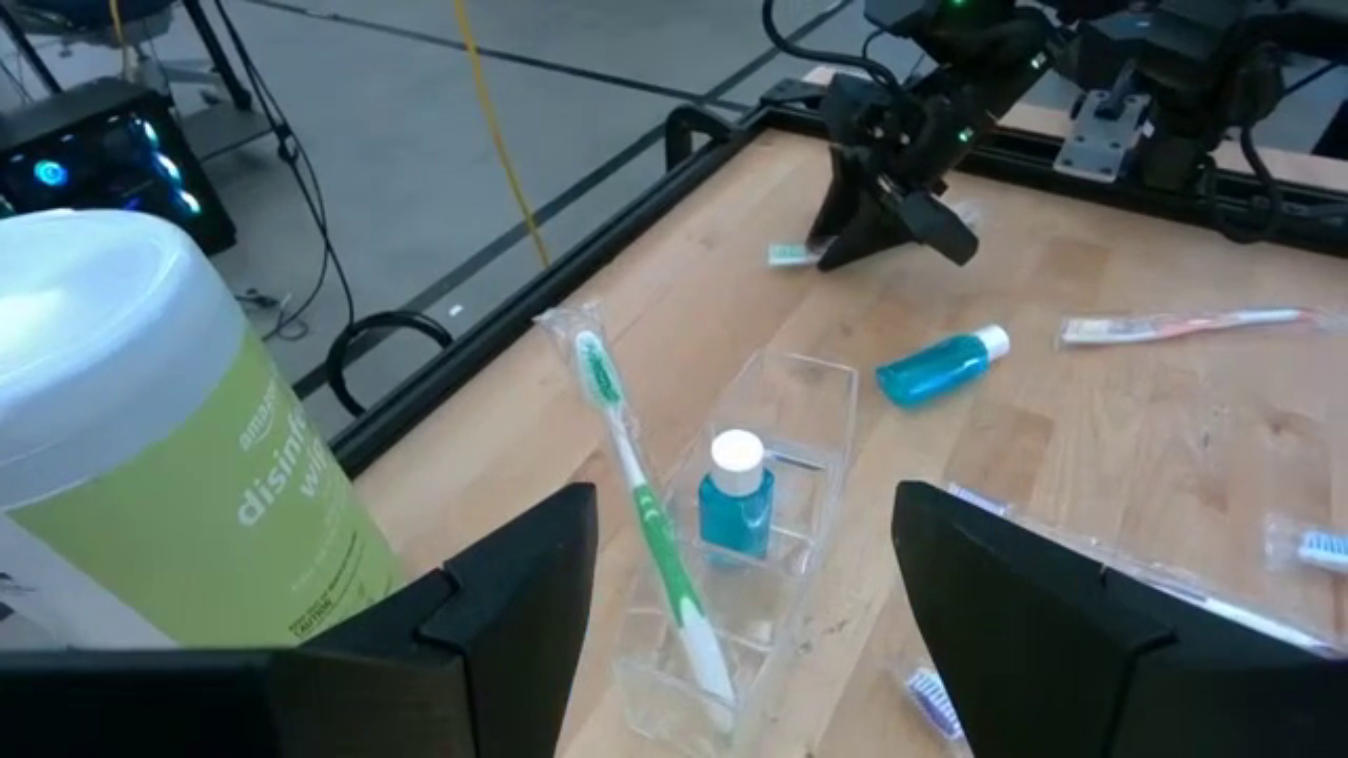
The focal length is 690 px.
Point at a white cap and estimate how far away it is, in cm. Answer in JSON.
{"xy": [738, 445], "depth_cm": 31.3}
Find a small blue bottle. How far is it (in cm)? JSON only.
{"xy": [942, 367], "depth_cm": 43.0}
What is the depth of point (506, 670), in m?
0.068
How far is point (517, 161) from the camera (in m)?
2.518
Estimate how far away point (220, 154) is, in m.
2.436
